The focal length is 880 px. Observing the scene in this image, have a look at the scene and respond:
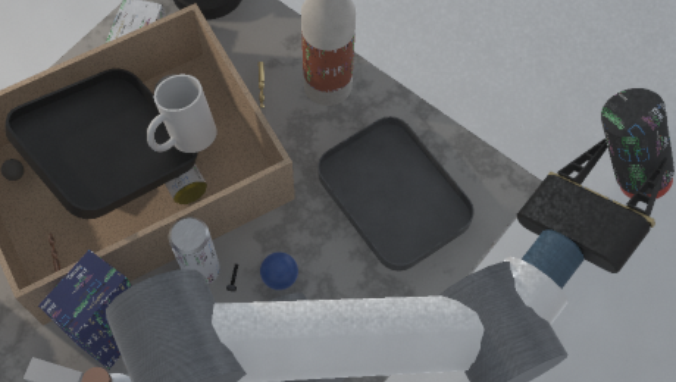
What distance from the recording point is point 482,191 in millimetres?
1310

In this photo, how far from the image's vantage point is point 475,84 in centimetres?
226.2

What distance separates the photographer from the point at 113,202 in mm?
1147

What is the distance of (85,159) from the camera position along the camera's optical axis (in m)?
1.20

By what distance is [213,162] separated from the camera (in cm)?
132.1

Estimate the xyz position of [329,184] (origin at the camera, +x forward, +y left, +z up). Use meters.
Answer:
(1.308, 0.012, 0.010)

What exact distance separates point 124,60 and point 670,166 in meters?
0.78

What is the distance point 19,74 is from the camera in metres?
2.26

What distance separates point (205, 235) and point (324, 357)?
0.35 meters

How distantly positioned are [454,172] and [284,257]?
299 mm

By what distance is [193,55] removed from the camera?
54.70 inches

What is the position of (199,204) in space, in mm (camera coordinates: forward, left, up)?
(1163, 185, -19)

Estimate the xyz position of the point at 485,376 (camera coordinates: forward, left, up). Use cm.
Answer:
(87.0, -14.7, -18.5)

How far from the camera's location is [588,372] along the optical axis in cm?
194.8

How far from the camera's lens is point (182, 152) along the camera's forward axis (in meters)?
1.26
